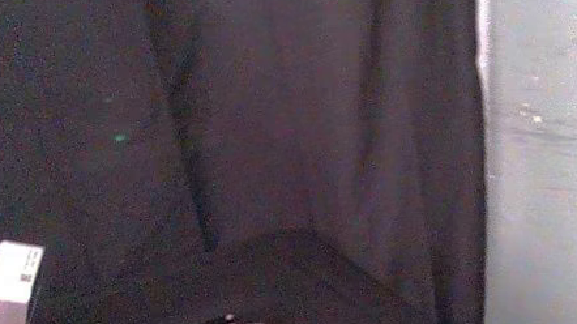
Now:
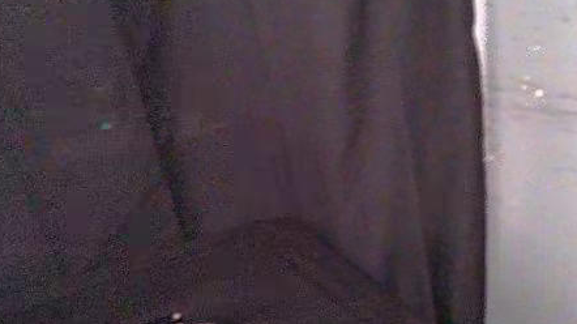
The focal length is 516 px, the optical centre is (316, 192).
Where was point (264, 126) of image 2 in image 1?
[282, 142]
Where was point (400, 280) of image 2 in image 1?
[404, 287]
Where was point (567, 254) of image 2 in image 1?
[561, 265]
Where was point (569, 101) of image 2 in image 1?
[566, 126]
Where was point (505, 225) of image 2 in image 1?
[504, 237]
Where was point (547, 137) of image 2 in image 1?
[545, 158]
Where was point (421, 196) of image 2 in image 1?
[426, 209]
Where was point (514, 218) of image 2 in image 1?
[513, 231]
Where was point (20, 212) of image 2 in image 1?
[56, 219]
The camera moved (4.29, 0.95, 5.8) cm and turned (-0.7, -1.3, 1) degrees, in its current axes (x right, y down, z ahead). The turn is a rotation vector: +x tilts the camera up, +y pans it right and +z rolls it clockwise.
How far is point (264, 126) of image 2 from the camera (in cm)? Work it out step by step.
Same point in image 1: (282, 142)
Lens distortion: small
Corrected for the turn = (282, 142) rotated by (0.7, 1.3, -1) degrees = (293, 136)
Shift in x = 293 − 264 = 29 px
Pixels from centre = 293 − 316 = -23 px
Depth = (focal length × move right − pixels from centre × move ahead) / shift = (516 × 4.29 − (-23) × 5.8) / 29 = (2213.64 − (-133.4)) / 29 = 2347.04 / 29 = 80.9 cm
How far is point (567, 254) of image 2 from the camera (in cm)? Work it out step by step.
Same point in image 1: (561, 265)
Lens distortion: small
Corrected for the turn = (561, 265) rotated by (0.7, 1.3, -1) degrees = (576, 255)
Shift in x = 576 − 567 = 9 px, too small to triangulate
Estimated depth ≈ 72.6 cm
